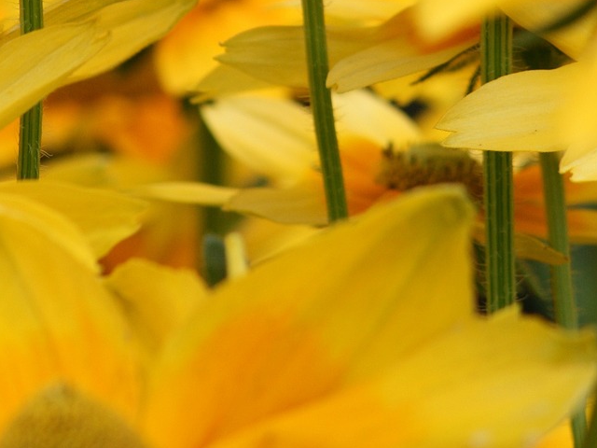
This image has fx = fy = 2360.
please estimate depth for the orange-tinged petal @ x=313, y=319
0.25 m

